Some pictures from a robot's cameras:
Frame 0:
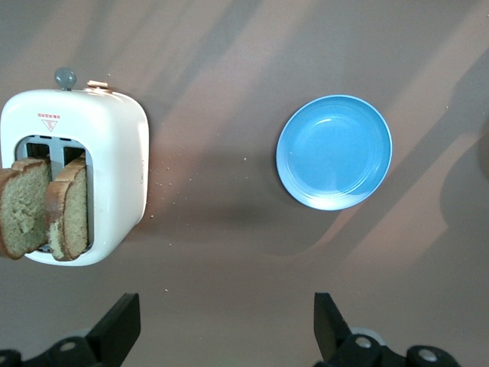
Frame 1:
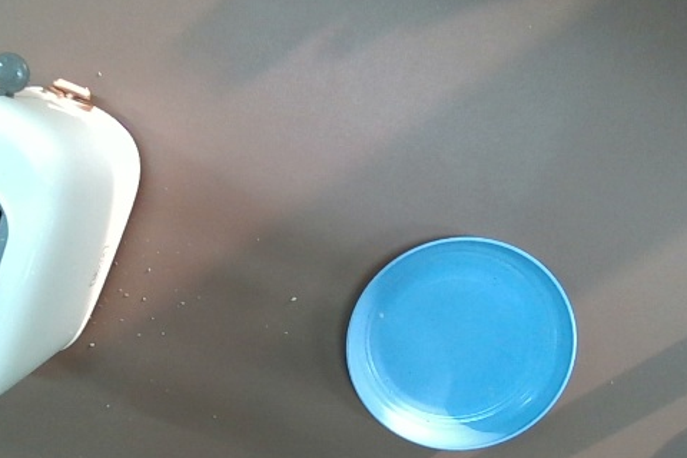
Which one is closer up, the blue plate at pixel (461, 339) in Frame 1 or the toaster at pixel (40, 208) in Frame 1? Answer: the toaster
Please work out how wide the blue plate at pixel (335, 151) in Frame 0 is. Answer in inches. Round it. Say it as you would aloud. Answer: eight inches
